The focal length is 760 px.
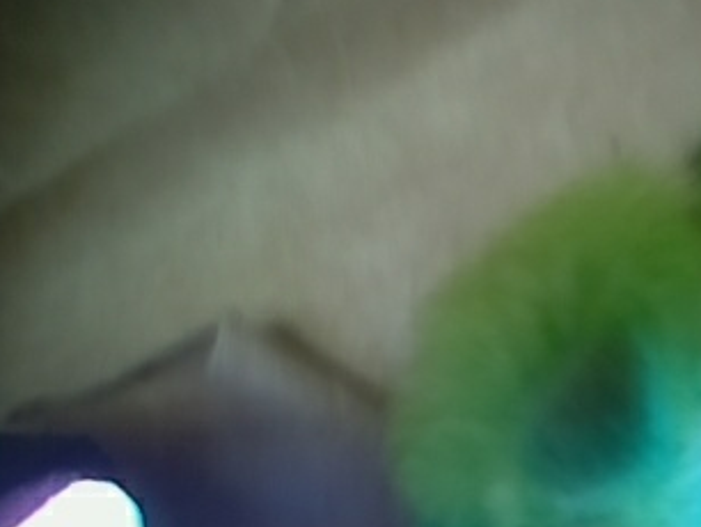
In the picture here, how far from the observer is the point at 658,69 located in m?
0.083

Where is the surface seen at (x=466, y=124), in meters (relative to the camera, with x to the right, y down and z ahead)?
(0.013, -0.016, 0.086)

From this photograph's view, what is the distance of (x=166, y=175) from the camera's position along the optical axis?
9.0 centimetres

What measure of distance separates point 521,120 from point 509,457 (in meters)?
0.038

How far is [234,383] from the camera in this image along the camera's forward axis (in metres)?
0.090

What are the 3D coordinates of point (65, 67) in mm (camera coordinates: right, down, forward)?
(-34, -23, 90)

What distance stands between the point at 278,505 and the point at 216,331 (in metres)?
0.022

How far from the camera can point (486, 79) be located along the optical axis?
85mm

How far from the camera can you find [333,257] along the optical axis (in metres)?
0.088

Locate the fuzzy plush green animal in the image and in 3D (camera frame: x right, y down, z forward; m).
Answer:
(621,413), at (0.030, 0.017, 0.082)

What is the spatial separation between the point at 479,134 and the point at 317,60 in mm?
21

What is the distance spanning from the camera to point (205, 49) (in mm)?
88

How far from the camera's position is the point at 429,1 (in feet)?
0.280

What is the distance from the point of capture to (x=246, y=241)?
0.089 meters
